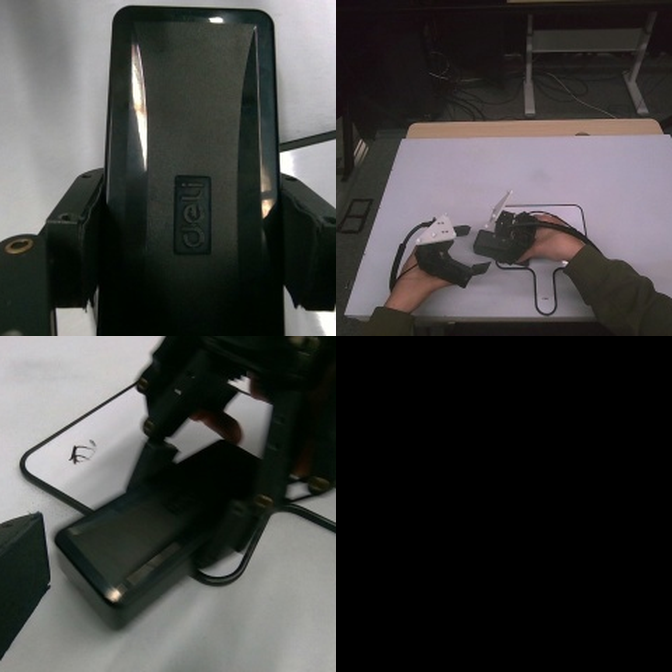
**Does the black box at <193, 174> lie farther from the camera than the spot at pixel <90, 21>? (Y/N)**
N

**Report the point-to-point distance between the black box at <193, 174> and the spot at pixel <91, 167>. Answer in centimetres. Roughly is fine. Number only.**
5

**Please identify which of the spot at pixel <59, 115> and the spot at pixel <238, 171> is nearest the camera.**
spot at pixel <238, 171>

